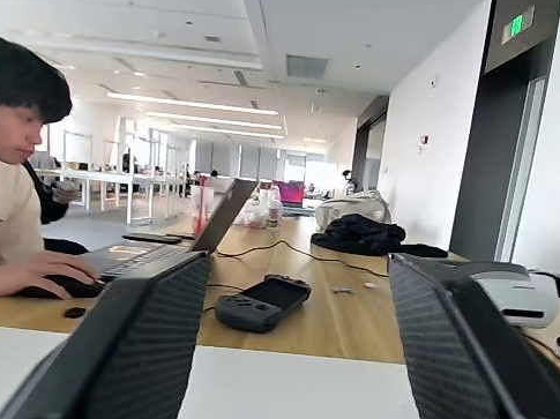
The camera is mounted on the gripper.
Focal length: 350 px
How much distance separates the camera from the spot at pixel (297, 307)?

Roughly 22in from the viewpoint.

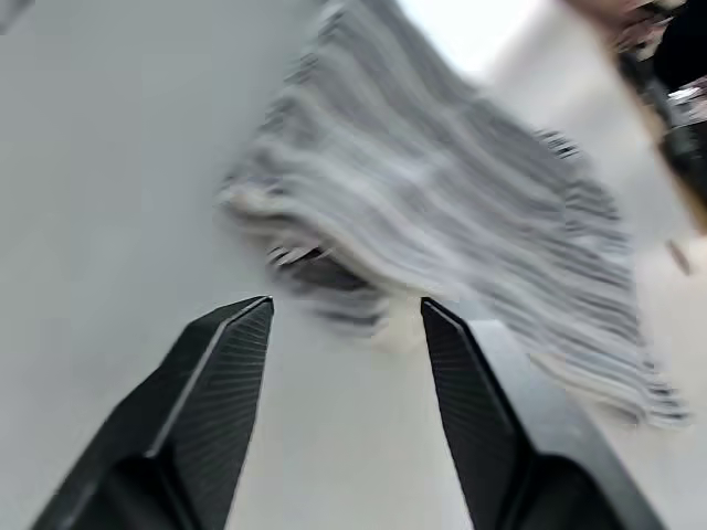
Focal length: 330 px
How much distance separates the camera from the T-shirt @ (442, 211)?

Roughly 8in from the viewpoint.

